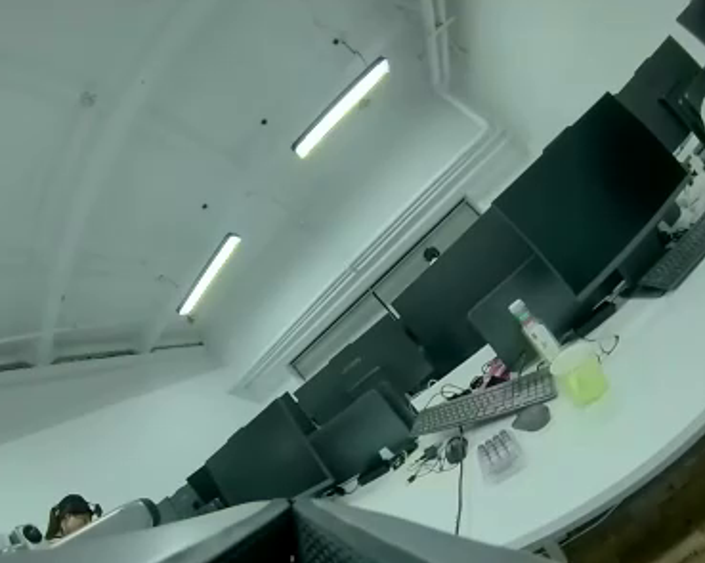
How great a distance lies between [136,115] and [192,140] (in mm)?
624

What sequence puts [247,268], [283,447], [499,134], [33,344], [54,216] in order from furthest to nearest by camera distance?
[247,268]
[499,134]
[33,344]
[54,216]
[283,447]

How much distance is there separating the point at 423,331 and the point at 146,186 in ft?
8.75

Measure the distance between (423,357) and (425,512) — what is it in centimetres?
75.6

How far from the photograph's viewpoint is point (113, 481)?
164.6cm

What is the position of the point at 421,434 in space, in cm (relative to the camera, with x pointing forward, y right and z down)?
(76.2, 21.4, 43.2)

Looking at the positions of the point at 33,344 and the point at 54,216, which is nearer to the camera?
the point at 54,216

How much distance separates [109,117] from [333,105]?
180.9 centimetres

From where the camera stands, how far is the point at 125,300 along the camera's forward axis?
9.326 ft

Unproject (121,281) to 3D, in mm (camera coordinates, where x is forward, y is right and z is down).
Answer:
(2657, -2564, -125)

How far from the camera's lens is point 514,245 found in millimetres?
974

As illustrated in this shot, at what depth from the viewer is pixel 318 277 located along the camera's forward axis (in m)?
3.84

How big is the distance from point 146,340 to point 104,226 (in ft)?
6.44

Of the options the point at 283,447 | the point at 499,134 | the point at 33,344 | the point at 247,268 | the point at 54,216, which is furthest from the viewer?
the point at 247,268

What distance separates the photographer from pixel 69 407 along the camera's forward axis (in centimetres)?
189.8

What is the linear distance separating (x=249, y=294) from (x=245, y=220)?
1157 millimetres

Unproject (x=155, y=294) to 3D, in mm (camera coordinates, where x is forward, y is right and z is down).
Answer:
(3184, -2489, 70)

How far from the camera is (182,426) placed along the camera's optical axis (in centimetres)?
280.1

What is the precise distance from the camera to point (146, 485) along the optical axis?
6.100ft

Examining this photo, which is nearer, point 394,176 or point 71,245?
point 71,245

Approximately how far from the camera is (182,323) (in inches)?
155.84

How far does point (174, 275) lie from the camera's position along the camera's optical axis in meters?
3.24

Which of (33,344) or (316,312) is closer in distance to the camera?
(33,344)
